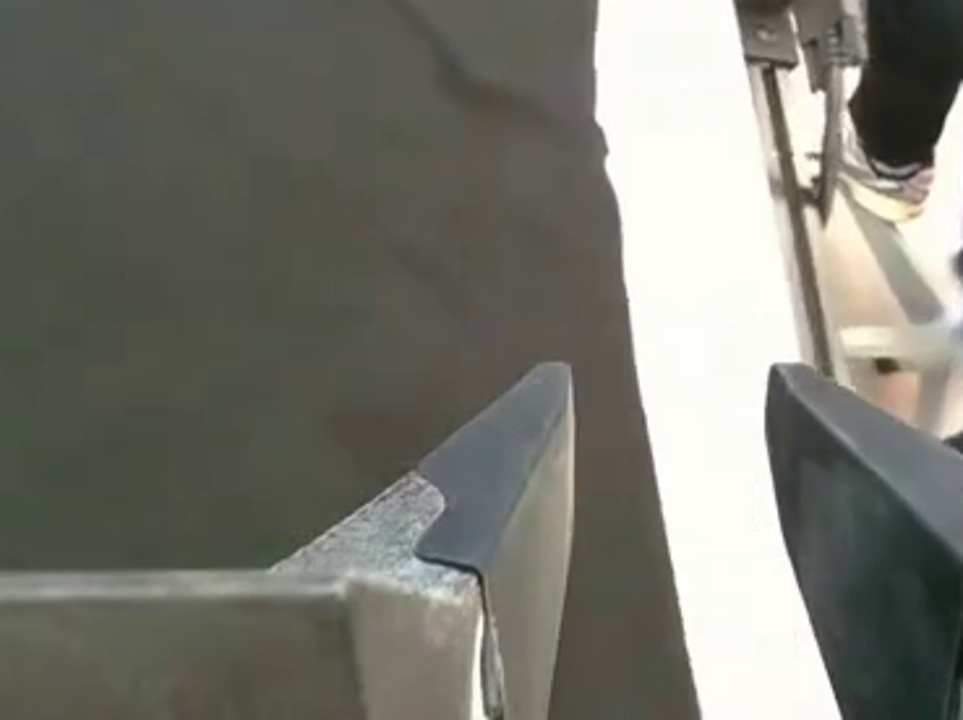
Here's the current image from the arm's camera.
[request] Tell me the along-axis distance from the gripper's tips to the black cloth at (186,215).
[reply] 0.093 m
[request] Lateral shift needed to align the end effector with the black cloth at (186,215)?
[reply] 0.106 m left
